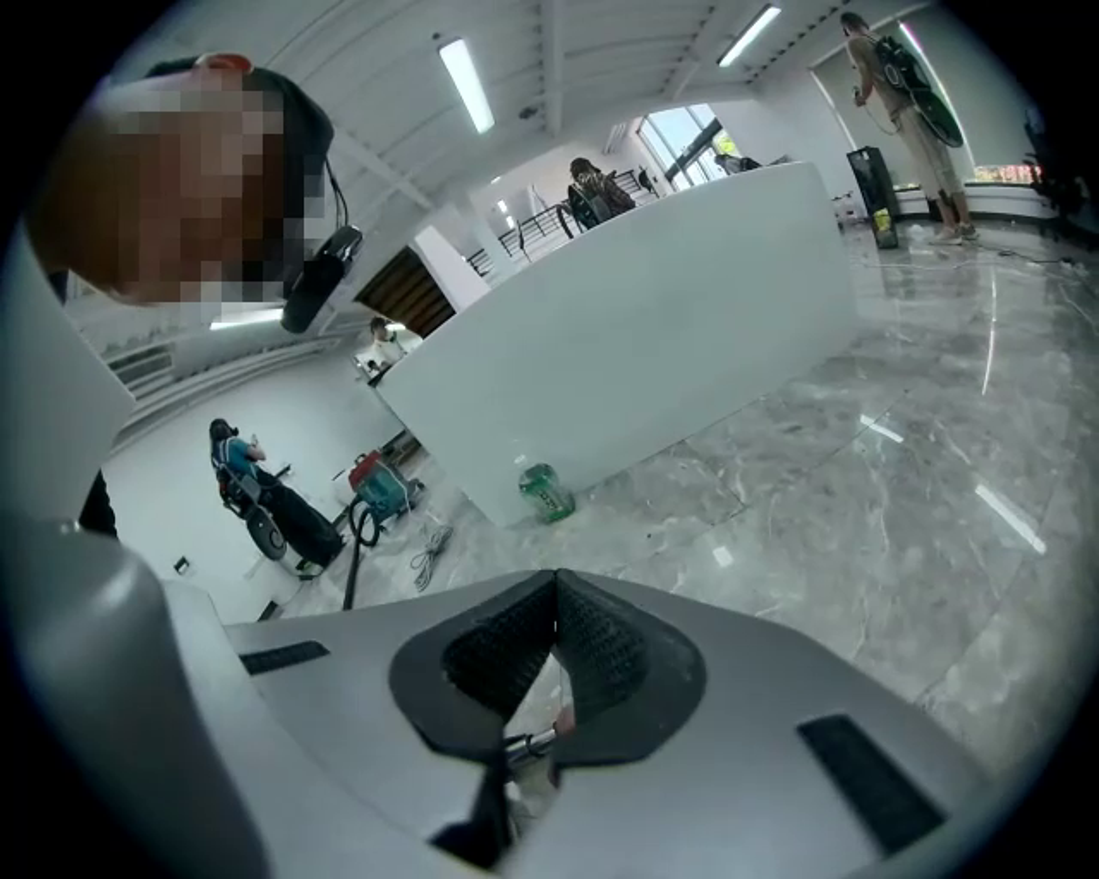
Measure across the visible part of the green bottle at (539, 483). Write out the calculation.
True span ≈ 19.7 cm
Endpoints: (520, 457), (563, 517)
Span in pixels = √((563 - 520)² + (517 - 457)²) = 74 px
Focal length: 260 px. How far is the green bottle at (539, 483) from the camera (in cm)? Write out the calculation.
Depth = focal length · true span / span in pixels = 260 · 19.7 / 74 = 69.2 cm
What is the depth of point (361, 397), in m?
4.27
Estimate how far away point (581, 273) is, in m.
0.50
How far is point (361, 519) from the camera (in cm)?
146.1
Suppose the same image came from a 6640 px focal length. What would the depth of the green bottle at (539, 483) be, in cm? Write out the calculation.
Depth = focal length · true span / span in pixels = 6640 · 19.7 / 74 = 1767.7 cm
